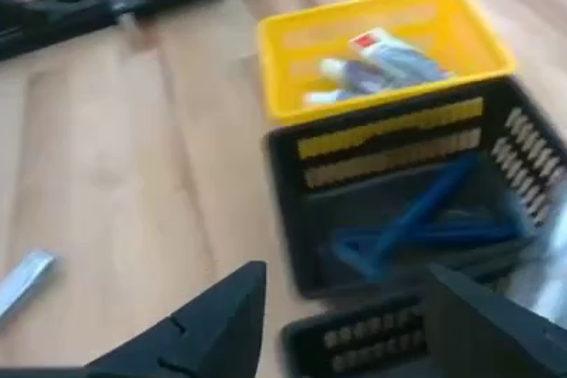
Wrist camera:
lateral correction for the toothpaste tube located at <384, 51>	right
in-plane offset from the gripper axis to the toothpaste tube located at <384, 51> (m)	right 0.04 / up 0.04
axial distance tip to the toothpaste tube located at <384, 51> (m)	0.26
